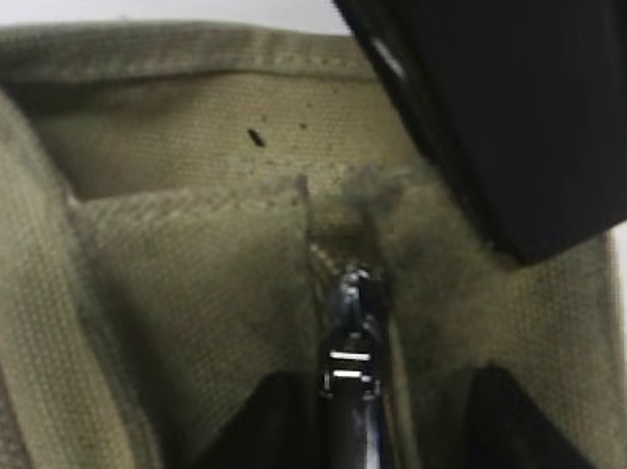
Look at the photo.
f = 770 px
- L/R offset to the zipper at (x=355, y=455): Left 0.5 centimetres.
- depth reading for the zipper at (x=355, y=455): 11.3 centimetres.
